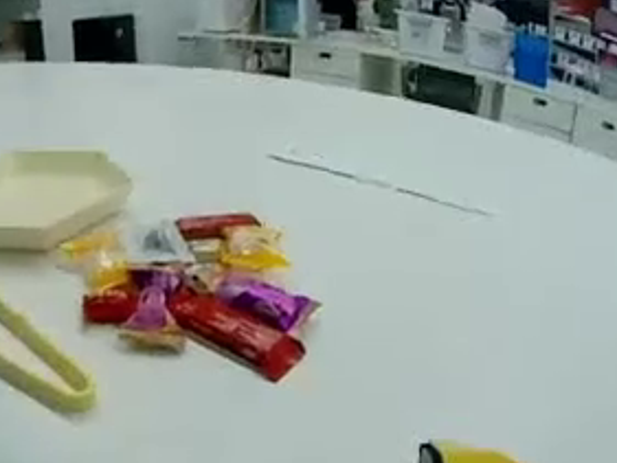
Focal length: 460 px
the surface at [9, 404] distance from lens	0.2m
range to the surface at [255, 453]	0.2m
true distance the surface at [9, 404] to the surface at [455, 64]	2.5m
